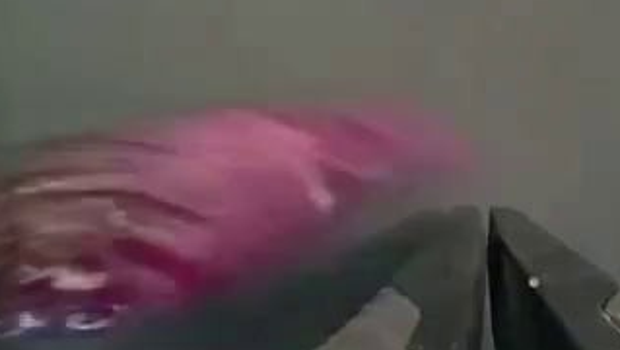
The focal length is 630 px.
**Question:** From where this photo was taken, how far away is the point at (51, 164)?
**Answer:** 0.11 metres

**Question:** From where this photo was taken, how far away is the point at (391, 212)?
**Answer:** 0.11 metres

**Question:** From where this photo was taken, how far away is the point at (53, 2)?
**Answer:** 0.11 metres

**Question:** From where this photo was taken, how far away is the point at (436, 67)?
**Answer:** 0.12 metres

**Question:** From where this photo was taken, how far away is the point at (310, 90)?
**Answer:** 0.11 metres

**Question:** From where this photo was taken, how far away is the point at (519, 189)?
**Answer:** 0.11 metres

